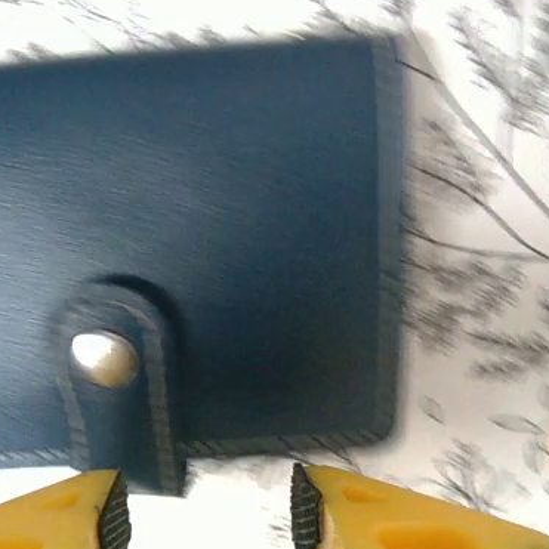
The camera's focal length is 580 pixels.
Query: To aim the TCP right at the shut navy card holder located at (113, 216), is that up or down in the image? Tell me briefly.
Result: Move the hand up.
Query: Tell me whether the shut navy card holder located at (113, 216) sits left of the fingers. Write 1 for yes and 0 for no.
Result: 1
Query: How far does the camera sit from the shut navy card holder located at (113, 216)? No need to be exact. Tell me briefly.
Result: 10 centimeters or so.
